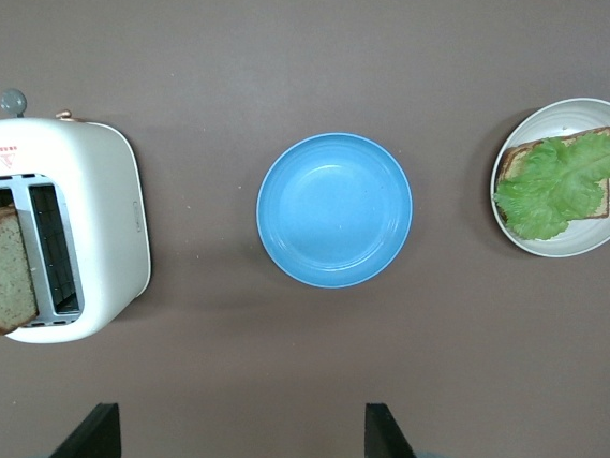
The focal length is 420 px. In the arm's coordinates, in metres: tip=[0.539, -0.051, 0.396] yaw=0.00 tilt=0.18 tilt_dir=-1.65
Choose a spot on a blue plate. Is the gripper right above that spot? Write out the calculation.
Blue plate: at (335, 201)
Spot straight below the gripper: (266, 224)
Error right in the image ~ 0.090 m
Error up in the image ~ 0.028 m
Image right, in the arm's axes = (cos(yaw), sin(yaw)) = (cos(0.00), sin(0.00)) = (1.000, 0.000)
Image up, in the arm's axes = (-sin(yaw), cos(yaw)) = (0.000, 1.000)
Move = error right * image right + error up * image up = 0.090 * (1.000, 0.000) + 0.028 * (0.000, 1.000) = (0.090, 0.028) m
Goal = tip + move = (0.539, -0.051) + (0.090, 0.028) = (0.629, -0.023) m
Length of the move = sqrt(0.090**2 + 0.028**2) = 0.094 m
Lined up (within 0.02 m)? 0.094 >= 0.02, so no
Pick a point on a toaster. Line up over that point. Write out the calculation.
Toaster: at (65, 170)
Spot straight below the gripper: (266, 224)
Error right in the image ~ -0.181 m
Error up in the image ~ 0.082 m
Image right, in the arm's axes = (cos(yaw), sin(yaw)) = (cos(0.00), sin(0.00)) = (1.000, 0.000)
Image up, in the arm's axes = (-sin(yaw), cos(yaw)) = (0.000, 1.000)
Move = error right * image right + error up * image up = -0.181 * (1.000, 0.000) + 0.082 * (0.000, 1.000) = (-0.181, 0.082) m
Goal = tip + move = (0.539, -0.051) + (-0.181, 0.082) = (0.358, 0.031) m
Length of the move = sqrt((-0.181)**2 + 0.082**2) = 0.199 m
Lined up before the move (within 0.02 m)? 0.199 >= 0.02, so no
